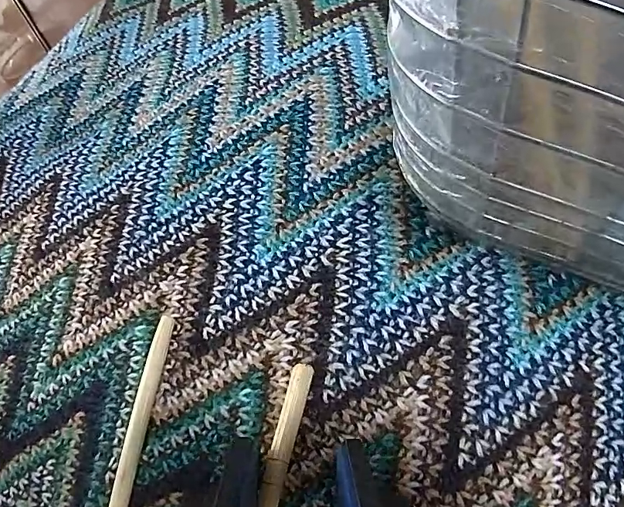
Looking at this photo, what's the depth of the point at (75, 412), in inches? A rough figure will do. 5
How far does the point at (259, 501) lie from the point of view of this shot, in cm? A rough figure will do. 10
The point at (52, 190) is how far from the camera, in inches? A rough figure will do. 7
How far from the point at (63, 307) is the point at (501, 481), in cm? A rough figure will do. 15
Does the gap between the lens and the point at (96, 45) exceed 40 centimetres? No
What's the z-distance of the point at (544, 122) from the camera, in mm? 91
